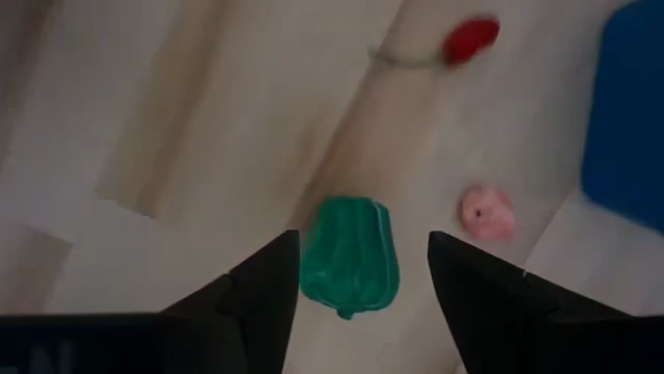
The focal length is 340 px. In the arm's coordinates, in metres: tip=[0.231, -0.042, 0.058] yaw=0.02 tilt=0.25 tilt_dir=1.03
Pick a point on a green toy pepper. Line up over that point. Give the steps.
Green toy pepper: pixel (352, 255)
Spot straight below the gripper: (341, 216)
Gap right in the image ≈ 0.004 m
Gap up in the image ≈ -0.016 m
Image right, in the arm's axes = (cos(yaw), sin(yaw)) = (cos(0.02), sin(0.02)) = (1.000, 0.020)
Image up, in the arm's axes = (-sin(yaw), cos(yaw)) = (-0.020, 1.000)
Move = gap right · image right + gap up · image up = 0.004 · (1.000, 0.020) + (-0.016) · (-0.020, 1.000) = (0.004, -0.016) m
Target = tip + move = (0.231, -0.042) + (0.004, -0.016) = (0.235, -0.058) m
Length of the move = √(0.004² + (-0.016)²) = 0.016 m
Lined up to begin with (within 0.02 m)? 0.016 < 0.02, so yes
